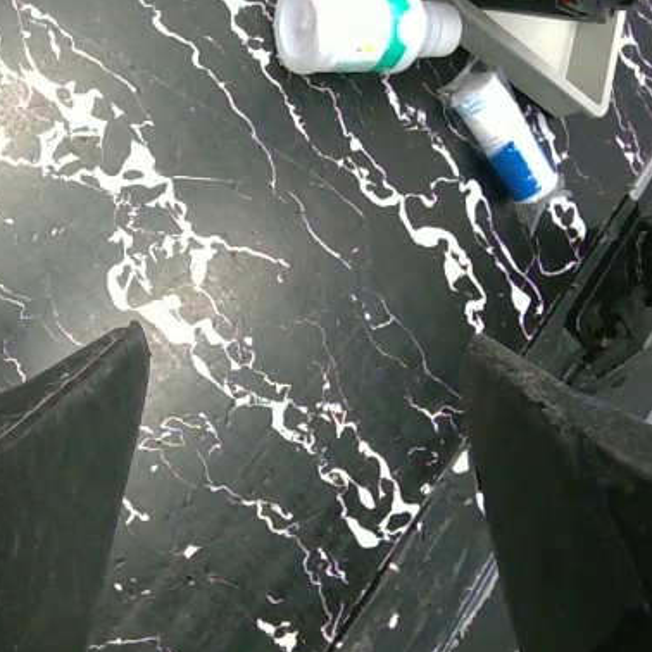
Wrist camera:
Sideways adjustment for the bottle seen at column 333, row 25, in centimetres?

Right: 1.2cm

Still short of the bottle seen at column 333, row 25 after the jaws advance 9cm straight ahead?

Yes

